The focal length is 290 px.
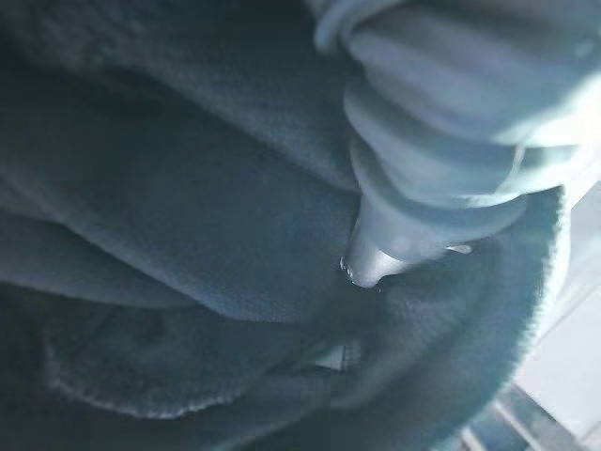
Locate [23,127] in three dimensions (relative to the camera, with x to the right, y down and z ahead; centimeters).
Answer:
(-7.0, -2.8, 7.1)

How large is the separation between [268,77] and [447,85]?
0.125ft

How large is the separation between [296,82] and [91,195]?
5.4cm

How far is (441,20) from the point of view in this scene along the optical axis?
4.0 centimetres

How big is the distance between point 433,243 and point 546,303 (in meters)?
0.035

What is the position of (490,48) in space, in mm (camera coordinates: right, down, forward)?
(24, -25, 38)

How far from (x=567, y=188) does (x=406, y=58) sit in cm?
4.8

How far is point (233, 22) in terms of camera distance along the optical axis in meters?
0.060

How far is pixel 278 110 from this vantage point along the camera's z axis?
0.066 metres

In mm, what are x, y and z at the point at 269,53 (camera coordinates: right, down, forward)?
(-8, -40, 62)

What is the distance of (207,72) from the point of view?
0.206 feet

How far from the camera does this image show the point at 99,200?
0.068m

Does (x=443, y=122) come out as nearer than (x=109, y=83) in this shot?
Yes

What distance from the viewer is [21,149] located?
6.8 cm

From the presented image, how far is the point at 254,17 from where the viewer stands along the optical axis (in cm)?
6.1

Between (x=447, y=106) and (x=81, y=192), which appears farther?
(x=81, y=192)

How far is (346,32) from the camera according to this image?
0.047m

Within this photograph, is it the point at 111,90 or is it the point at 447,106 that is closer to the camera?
the point at 447,106

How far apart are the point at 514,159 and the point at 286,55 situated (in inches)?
1.92

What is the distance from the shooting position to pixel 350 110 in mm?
55
